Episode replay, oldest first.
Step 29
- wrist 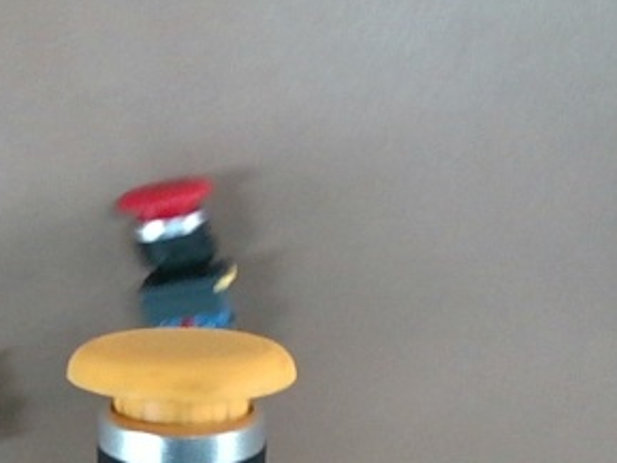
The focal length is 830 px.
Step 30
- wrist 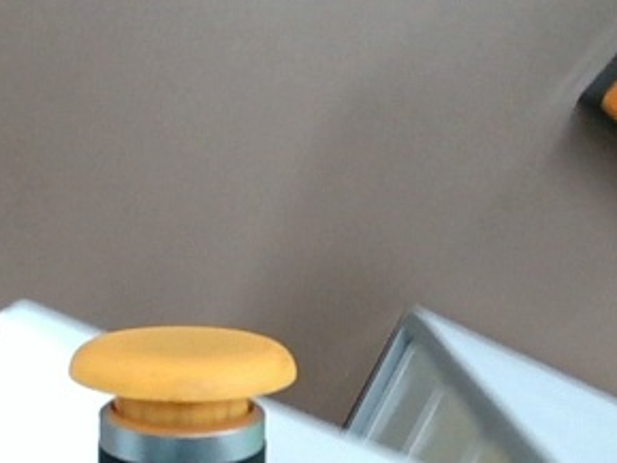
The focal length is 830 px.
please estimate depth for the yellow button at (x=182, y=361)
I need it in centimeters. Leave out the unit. 13.6
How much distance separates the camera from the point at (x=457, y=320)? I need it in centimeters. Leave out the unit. 46.6
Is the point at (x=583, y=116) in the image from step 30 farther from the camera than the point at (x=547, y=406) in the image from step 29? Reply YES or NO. YES
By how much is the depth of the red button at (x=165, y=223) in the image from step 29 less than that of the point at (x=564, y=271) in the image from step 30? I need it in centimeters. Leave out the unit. 13.9
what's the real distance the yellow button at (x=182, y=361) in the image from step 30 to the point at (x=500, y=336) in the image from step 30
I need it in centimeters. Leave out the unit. 35.7
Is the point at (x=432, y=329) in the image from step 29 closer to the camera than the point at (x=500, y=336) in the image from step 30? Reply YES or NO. YES
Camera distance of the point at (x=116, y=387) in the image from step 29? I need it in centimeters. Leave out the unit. 13.2
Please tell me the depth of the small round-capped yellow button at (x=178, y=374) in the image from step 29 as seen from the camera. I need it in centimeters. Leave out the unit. 13.3
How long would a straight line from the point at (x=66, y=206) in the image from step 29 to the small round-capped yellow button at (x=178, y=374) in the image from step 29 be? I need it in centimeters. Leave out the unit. 23.5
